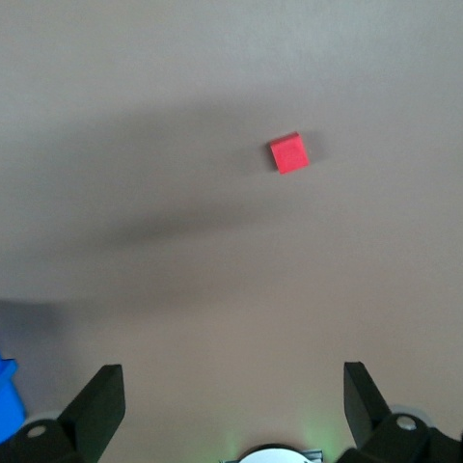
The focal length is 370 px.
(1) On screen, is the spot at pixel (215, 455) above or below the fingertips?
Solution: In the picture, the spot at pixel (215, 455) is below the fingertips.
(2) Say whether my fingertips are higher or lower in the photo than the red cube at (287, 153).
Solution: The fingertips are lower in the photo.
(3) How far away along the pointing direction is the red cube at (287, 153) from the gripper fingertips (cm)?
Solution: The red cube at (287, 153) is 28.1 centimeters ahead.
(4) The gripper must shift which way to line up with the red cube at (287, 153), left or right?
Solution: From what I can see, right.
